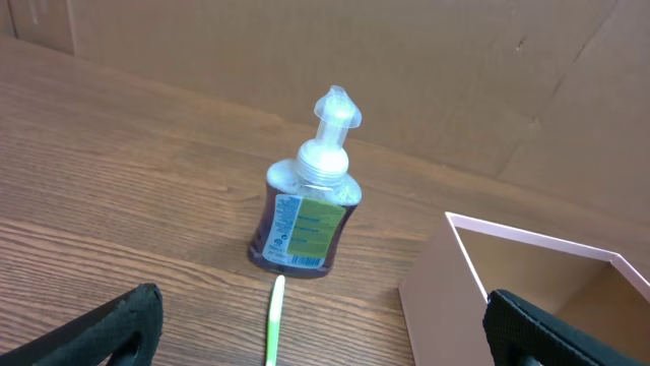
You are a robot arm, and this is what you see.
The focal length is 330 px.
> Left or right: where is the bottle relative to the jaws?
left
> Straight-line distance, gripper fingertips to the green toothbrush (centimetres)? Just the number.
20.1
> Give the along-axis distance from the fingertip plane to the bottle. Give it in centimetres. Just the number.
15.8
